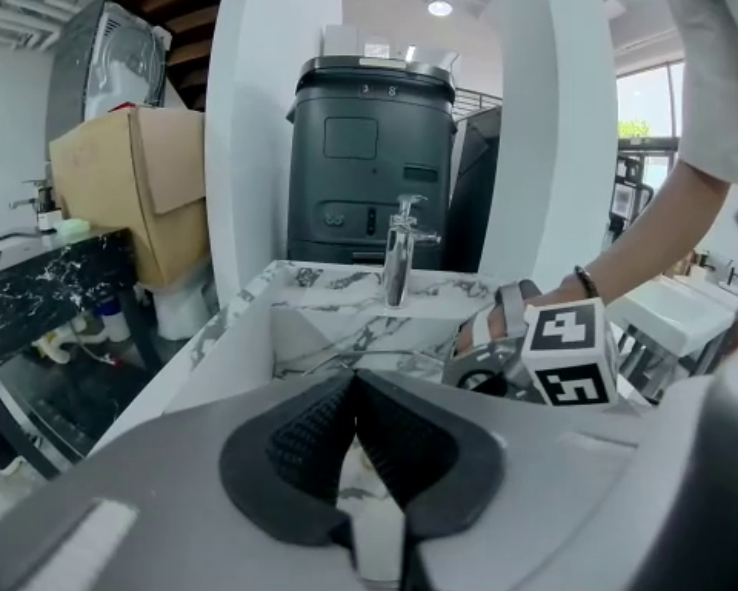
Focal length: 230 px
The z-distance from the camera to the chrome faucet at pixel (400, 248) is 348 mm.
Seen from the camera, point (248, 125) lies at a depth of 571 mm.
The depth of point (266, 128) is 696 mm.
